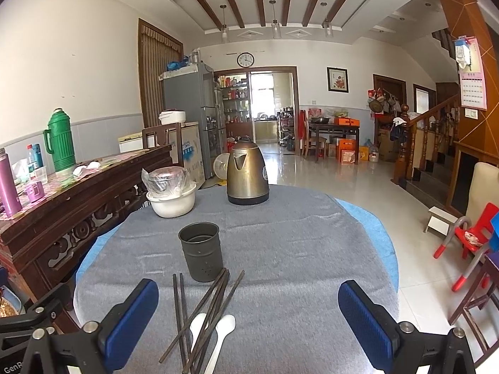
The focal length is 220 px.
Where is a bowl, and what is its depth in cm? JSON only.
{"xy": [167, 207], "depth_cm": 66.2}
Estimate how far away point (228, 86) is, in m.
3.917
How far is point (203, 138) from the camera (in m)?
2.802
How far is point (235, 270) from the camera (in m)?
0.445
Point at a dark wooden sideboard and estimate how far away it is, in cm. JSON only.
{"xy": [106, 203], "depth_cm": 63.8}
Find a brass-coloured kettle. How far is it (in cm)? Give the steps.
Location: (247, 182)
Opposite edges: (247, 141), (247, 204)
Apparent size = 204 - 141 = 63 px
True size: about 21.6 cm
Depth = focal length * true size / apparent size = 220 * 21.6 / 63 = 75.4 cm
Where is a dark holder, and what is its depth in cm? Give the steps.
Location: (210, 261)
Opposite edges: (197, 222), (204, 282)
Apparent size = sqrt((204 - 197)^2 + (282 - 222)^2) = 60 px
True size: about 11.9 cm
Depth = focal length * true size / apparent size = 220 * 11.9 / 60 = 43.6 cm
